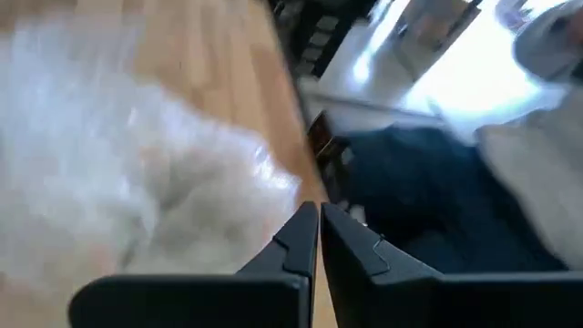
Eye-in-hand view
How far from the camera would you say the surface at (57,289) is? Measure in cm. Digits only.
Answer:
19.4
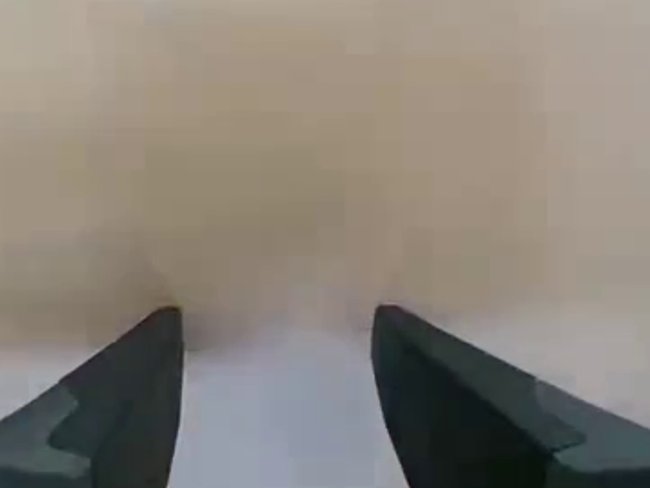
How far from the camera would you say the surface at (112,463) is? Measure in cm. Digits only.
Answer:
5.9
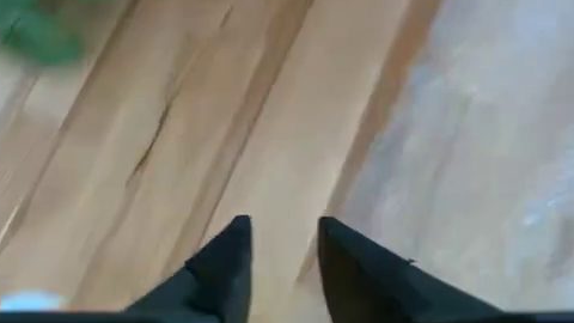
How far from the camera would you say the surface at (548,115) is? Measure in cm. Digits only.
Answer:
26.5
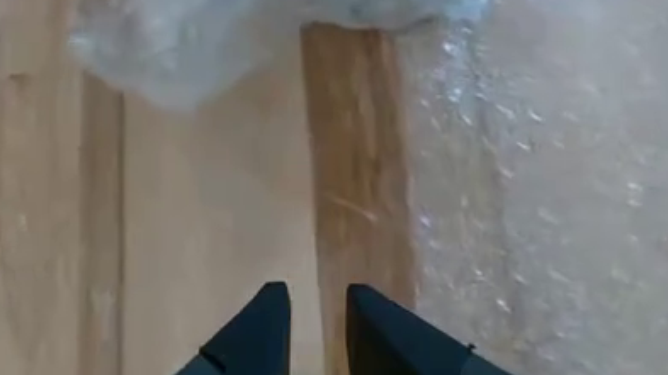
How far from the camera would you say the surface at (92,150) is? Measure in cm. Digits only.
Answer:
20.1
